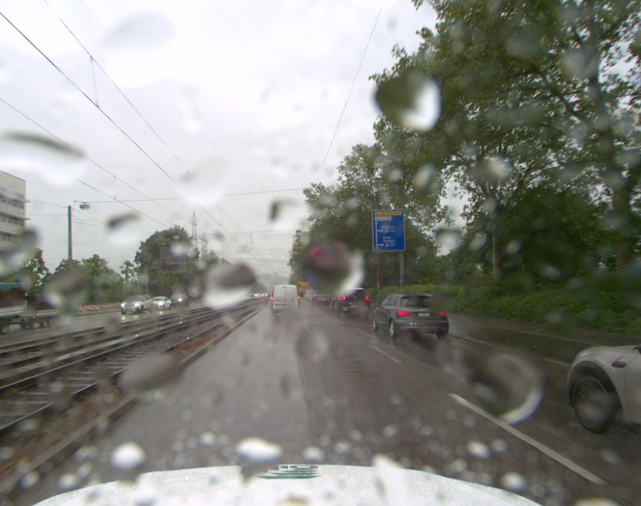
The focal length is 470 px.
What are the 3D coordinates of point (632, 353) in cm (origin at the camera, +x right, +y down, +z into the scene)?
(300, 99, 488)

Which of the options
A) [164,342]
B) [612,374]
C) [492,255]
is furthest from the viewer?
[492,255]

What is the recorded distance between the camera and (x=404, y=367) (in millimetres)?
9092

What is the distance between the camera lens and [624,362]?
4.81 metres

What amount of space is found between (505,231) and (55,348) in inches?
798

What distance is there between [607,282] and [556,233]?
741 centimetres

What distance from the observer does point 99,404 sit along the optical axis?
6049 millimetres

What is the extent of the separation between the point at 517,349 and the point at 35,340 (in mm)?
15548

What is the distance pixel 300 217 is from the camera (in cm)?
4019

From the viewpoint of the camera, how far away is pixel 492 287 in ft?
77.4

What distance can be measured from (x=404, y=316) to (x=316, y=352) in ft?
12.2

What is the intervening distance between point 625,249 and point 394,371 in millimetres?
10869

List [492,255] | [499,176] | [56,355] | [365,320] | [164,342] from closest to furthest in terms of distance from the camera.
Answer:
[56,355], [164,342], [492,255], [499,176], [365,320]

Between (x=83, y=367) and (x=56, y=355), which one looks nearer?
(x=83, y=367)

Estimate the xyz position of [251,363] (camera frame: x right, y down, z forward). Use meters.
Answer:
(-1.44, 2.24, 9.41)

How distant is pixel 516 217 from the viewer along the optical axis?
24.1 metres

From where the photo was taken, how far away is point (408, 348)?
1381 cm

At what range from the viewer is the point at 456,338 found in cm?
1407

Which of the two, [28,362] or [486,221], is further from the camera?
[486,221]

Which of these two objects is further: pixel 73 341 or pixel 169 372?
pixel 73 341

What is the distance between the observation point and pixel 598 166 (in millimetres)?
19332

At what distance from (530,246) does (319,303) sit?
25.3 m

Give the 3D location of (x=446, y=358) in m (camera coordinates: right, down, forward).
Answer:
(3.53, 3.02, 13.76)
